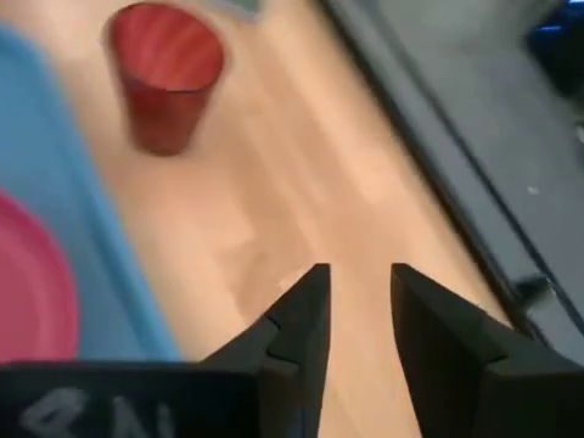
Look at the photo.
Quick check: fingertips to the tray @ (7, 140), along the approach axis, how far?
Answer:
Approx. 23.7 cm.
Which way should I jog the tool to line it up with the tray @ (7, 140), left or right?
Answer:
Left.
